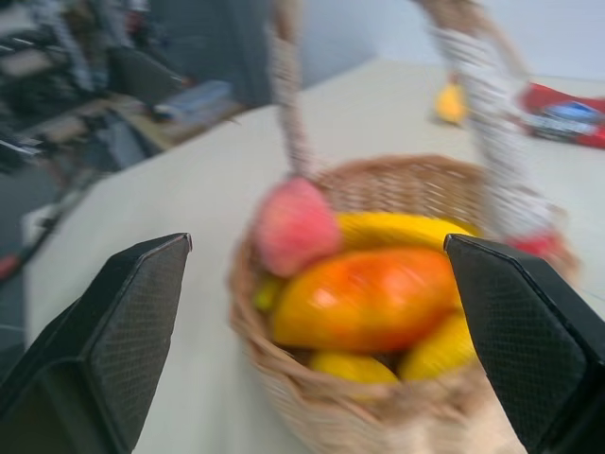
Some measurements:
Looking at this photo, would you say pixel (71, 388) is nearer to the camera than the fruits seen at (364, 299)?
Yes
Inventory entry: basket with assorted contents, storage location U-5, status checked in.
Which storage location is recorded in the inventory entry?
Storage location U-5.
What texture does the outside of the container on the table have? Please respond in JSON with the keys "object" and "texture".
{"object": "basket", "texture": "woven"}
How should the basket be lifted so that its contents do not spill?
It should be lifted slowly by its handle and kept level throughout.
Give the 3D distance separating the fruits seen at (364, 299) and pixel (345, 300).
Around 1.0 centimeters, point to point.
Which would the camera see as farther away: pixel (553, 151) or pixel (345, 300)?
I'd go with pixel (553, 151).
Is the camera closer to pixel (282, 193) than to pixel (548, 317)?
No
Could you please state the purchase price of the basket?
The price of the basket cannot be determined from the photo.
